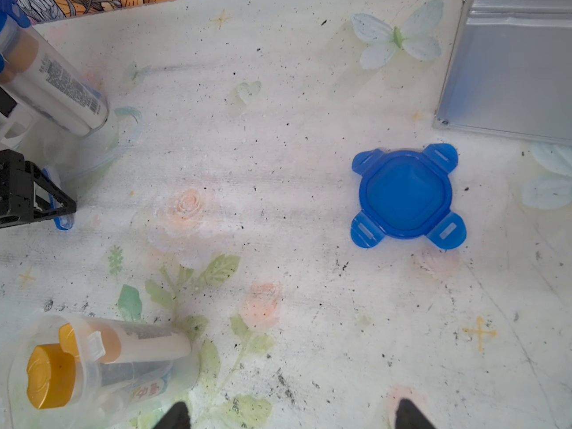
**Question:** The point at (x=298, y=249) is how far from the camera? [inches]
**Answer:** That's 12.3 in.

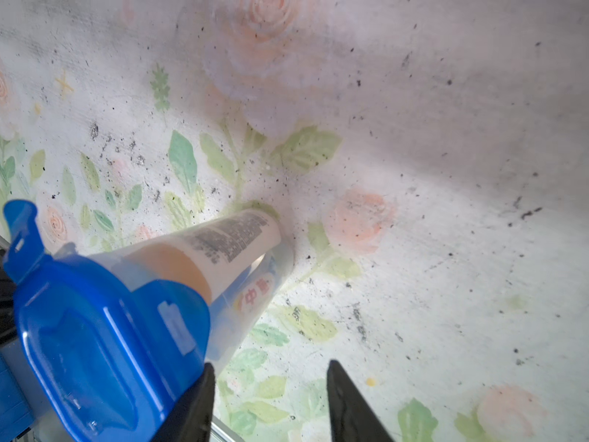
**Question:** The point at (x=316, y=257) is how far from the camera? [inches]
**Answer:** That's 8.2 in.

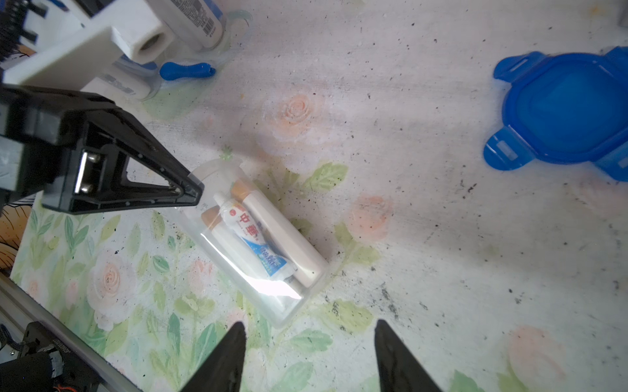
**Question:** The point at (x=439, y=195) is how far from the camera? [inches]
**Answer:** That's 8.3 in.

